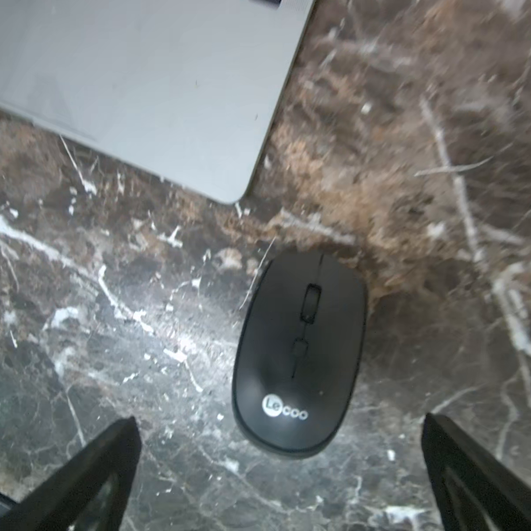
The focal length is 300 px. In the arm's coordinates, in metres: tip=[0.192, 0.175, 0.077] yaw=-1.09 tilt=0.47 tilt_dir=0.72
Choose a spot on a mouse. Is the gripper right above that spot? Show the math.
Mouse: at (299, 354)
Spot straight below the gripper: (293, 381)
Gap right in the image ~ 0.003 m
Gap up in the image ~ 0.012 m
Image right, in the arm's axes = (cos(yaw), sin(yaw)) = (cos(-1.09), sin(-1.09)) = (0.462, -0.887)
Image up, in the arm's axes = (-sin(yaw), cos(yaw)) = (0.887, 0.462)
Move = gap right * image right + gap up * image up = 0.003 * (0.462, -0.887) + 0.012 * (0.887, 0.462) = (0.012, 0.003) m
Goal = tip + move = (0.192, 0.175) + (0.012, 0.003) = (0.204, 0.178) m
Distance to move = sqrt(0.012**2 + 0.003**2) = 0.012 m
Lined up (within 0.02 m)? 0.012 < 0.02, so yes
